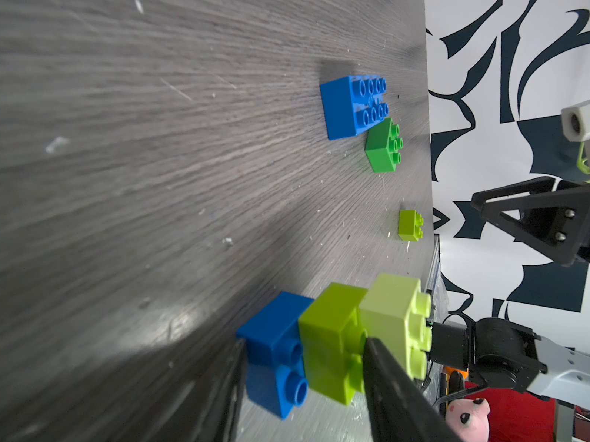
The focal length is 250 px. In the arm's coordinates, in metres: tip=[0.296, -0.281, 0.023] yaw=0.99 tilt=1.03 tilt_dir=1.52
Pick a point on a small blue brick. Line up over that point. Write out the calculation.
Small blue brick: pixel (274, 346)
Where the gripper would land: (297, 354)
Offset right in the picture ≈ -0.018 m
Offset up in the picture ≈ 0.012 m
Picture right, in the arm's axes = (cos(yaw), sin(yaw)) = (cos(0.99), sin(0.99)) = (0.549, 0.836)
Picture up, in the arm's axes = (-sin(yaw), cos(yaw)) = (-0.836, 0.549)
Move = offset right · picture right + offset up · picture up = -0.018 · (0.549, 0.836) + 0.012 · (-0.836, 0.549) = (-0.020, -0.008) m
Goal = tip + move = (0.296, -0.281) + (-0.020, -0.008) = (0.276, -0.289) m
Distance to move = √((-0.020)² + (-0.008)²) = 0.022 m
Lined up before the move (within 0.02 m)? 0.022 ≥ 0.02, so no
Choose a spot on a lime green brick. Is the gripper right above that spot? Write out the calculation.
Lime green brick: pixel (329, 346)
Where the gripper would land: (297, 354)
Offset right in the picture ≈ -0.005 m (as if seen from straight overhead; perspective puts the point's pixel right of the landing spot)
Offset up in the picture ≈ 0.009 m
Picture right, in the arm's axes = (cos(yaw), sin(yaw)) = (cos(0.99), sin(0.99)) = (0.549, 0.836)
Picture up, in the arm's axes = (-sin(yaw), cos(yaw)) = (-0.836, 0.549)
Move = offset right · picture right + offset up · picture up = -0.005 · (0.549, 0.836) + 0.009 · (-0.836, 0.549) = (-0.010, 0.001) m
Goal = tip + move = (0.296, -0.281) + (-0.010, 0.001) = (0.286, -0.280) m
Distance to move = √((-0.010)² + 0.001²) = 0.010 m
Lined up (within 0.02 m)? 0.010 < 0.02, so yes
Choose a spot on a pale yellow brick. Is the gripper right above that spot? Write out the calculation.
Pale yellow brick: pixel (389, 307)
Where the gripper would land: (297, 354)
Offset right in the picture ≈ 0.013 m
Offset up in the picture ≈ 0.019 m
Picture right, in the arm's axes = (cos(yaw), sin(yaw)) = (cos(0.99), sin(0.99)) = (0.549, 0.836)
Picture up, in the arm's axes = (-sin(yaw), cos(yaw)) = (-0.836, 0.549)
Move = offset right · picture right + offset up · picture up = 0.013 · (0.549, 0.836) + 0.019 · (-0.836, 0.549) = (-0.009, 0.021) m
Goal = tip + move = (0.296, -0.281) + (-0.009, 0.021) = (0.287, -0.260) m
Distance to move = √((-0.009)² + 0.021²) = 0.023 m
Lined up (within 0.02 m)? 0.023 ≥ 0.02, so no
